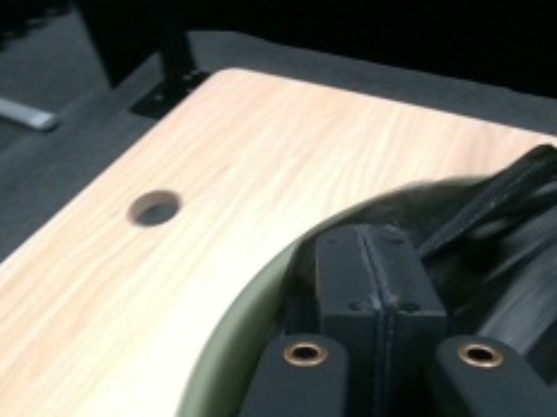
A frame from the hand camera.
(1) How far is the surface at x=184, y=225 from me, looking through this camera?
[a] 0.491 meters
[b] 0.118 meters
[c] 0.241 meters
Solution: [a] 0.491 meters
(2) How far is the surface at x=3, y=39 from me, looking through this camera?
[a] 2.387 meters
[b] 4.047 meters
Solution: [a] 2.387 meters
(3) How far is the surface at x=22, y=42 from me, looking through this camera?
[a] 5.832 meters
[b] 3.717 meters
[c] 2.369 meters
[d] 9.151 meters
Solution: [c] 2.369 meters
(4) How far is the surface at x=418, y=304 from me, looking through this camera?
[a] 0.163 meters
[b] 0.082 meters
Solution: [b] 0.082 meters
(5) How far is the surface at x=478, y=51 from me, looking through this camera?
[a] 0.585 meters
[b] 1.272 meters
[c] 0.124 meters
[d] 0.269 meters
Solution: [b] 1.272 meters
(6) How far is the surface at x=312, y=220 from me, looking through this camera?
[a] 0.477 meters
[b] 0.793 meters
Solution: [a] 0.477 meters
